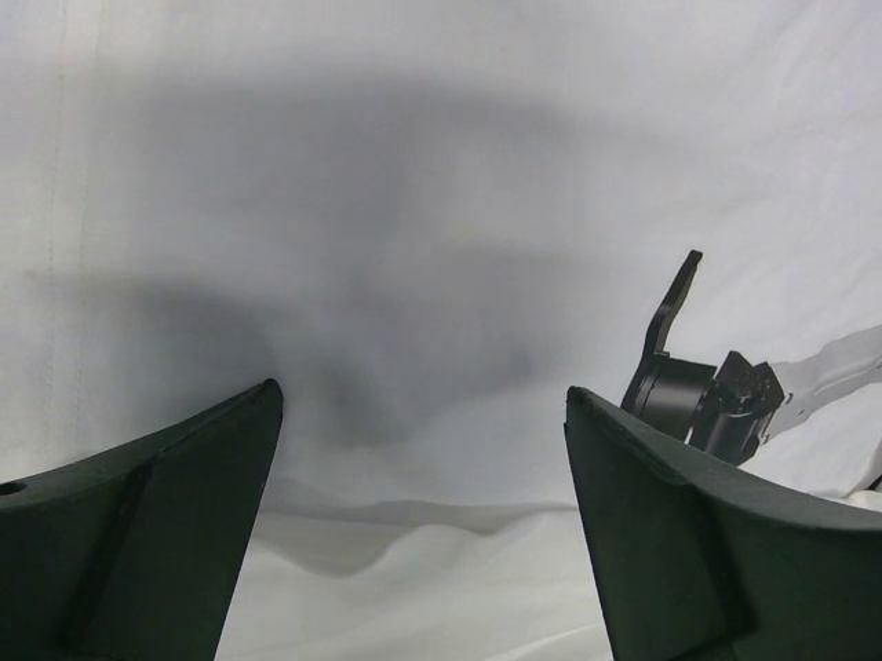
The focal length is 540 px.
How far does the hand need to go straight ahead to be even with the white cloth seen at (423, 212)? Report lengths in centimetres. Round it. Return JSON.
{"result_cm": 4}
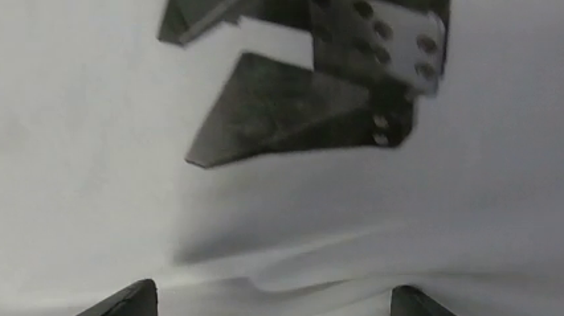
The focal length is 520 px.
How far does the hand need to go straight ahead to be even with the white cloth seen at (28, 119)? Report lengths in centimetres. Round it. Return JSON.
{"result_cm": 4}
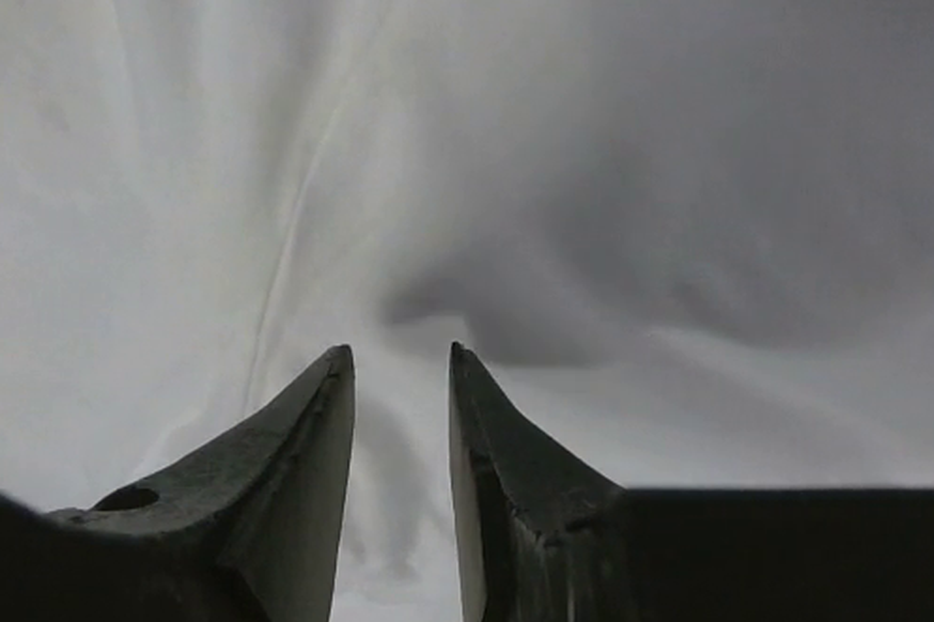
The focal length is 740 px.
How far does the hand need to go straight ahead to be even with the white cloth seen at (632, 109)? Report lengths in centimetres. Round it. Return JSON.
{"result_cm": 2}
